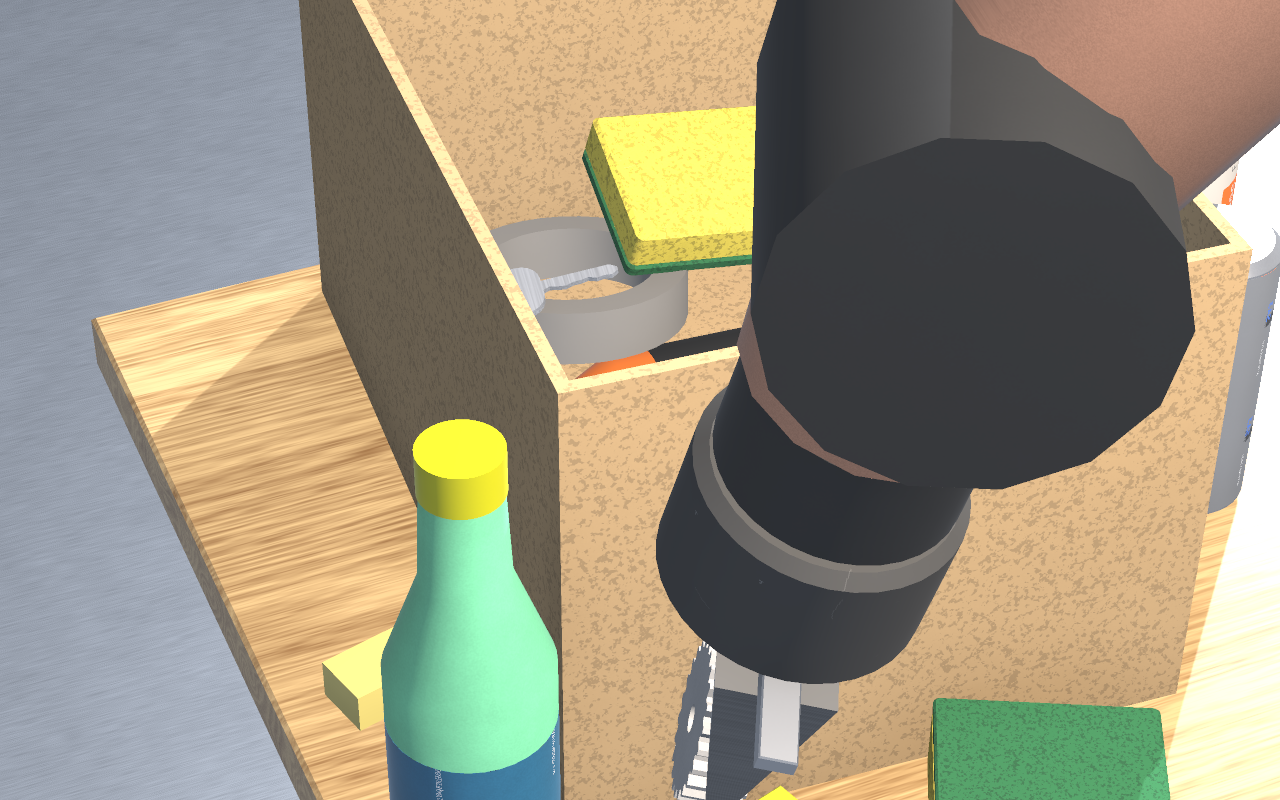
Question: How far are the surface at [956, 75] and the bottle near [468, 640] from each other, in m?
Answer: It's about 0.335 m.

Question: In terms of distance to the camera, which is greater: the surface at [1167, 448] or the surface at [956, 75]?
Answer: The surface at [1167, 448] is further.

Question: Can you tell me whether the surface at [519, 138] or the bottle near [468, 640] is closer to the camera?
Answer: The bottle near [468, 640], it seems.

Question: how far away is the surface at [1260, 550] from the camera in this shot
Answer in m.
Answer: The surface at [1260, 550] sits about 1.205 m away.

